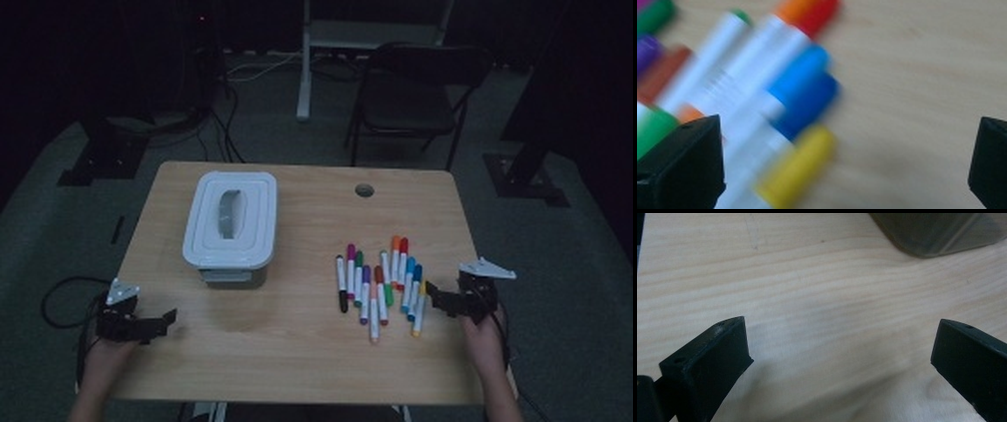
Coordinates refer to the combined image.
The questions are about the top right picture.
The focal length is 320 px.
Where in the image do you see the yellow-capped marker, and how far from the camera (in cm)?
[798,167], 14.6 cm

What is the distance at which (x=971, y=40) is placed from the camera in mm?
216

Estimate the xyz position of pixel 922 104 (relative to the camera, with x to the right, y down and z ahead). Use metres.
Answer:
(0.058, 0.000, 0.185)

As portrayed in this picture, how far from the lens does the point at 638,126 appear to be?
0.16m

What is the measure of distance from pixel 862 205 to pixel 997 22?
165 mm

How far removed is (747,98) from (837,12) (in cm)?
9.4

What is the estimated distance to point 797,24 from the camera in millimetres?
205

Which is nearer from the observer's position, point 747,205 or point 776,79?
point 747,205

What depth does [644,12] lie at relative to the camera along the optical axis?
210mm

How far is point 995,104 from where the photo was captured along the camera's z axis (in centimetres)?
18.5

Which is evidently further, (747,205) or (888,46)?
(888,46)

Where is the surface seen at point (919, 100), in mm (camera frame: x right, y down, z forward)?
(57, -2, 187)

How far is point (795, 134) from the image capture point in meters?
0.16

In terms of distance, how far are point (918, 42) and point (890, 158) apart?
0.09m

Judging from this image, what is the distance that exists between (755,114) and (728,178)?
0.120ft

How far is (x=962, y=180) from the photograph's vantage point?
0.517 ft

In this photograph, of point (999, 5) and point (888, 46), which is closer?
point (888, 46)

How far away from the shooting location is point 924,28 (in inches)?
8.77
